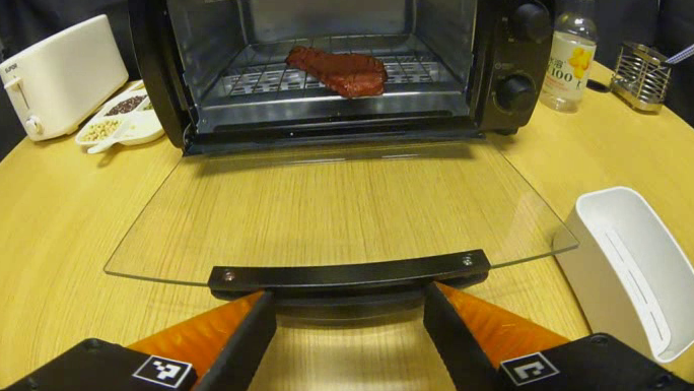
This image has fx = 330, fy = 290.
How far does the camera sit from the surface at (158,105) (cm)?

23.4 centimeters

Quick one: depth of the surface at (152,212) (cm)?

23.8 centimeters

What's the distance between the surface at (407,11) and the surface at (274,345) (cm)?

46.9 centimeters

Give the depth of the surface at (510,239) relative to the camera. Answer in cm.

20.3 centimeters

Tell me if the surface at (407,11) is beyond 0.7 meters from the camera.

No

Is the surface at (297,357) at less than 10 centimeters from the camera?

No

